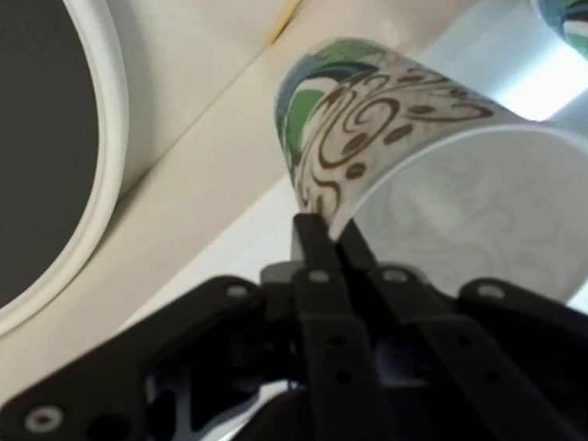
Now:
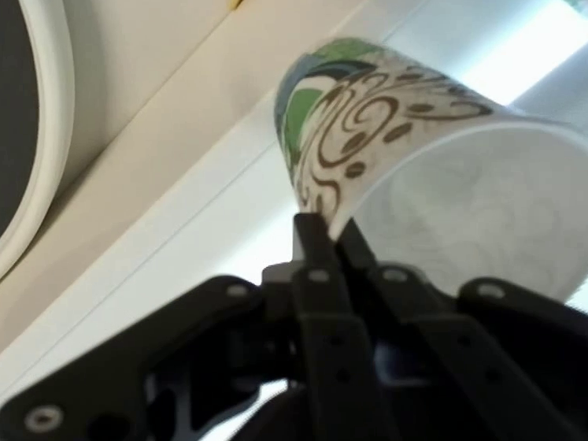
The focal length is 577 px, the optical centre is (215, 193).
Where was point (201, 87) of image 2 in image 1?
[250, 119]
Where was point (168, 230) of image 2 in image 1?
[233, 253]
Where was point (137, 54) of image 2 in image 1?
[182, 87]
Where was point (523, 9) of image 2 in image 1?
[543, 55]
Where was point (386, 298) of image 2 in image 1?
on the gripper
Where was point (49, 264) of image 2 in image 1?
[112, 281]
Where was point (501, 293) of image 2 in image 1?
on the gripper
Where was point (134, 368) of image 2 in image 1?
on the gripper
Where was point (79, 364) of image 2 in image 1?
on the gripper
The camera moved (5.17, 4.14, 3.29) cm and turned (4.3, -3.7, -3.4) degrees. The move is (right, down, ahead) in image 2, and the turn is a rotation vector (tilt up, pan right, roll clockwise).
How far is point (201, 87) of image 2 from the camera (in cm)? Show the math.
In image 1: (250, 119)
Lens distortion: small
Without the rotation = (250, 119) rotated by (-4.3, 3.7, 3.4) degrees = (290, 166)
Shift in x = 290 - 201 = 89 px
Pixels from centre = 290 - 215 = 75 px
Depth = (focal length × move right - pixels from centre × move ahead) / shift = (577 × 5.17 - 75 × 3.29) / 89 = (2983.09 - 246.75) / 89 = 2736.34 / 89 = 30.7 cm
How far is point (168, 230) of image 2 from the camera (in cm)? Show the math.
In image 1: (233, 253)
Lens distortion: small
Without the rotation = (233, 253) rotated by (-4.3, 3.7, 3.4) degrees = (266, 300)
Shift in x = 266 - 168 = 98 px
Pixels from centre = 266 - 215 = 51 px
Depth = (focal length × move right - pixels from centre × move ahead) / shift = (577 × 5.17 - 51 × 3.29) / 98 = (2983.09 - 167.79) / 98 = 2815.3 / 98 = 28.7 cm
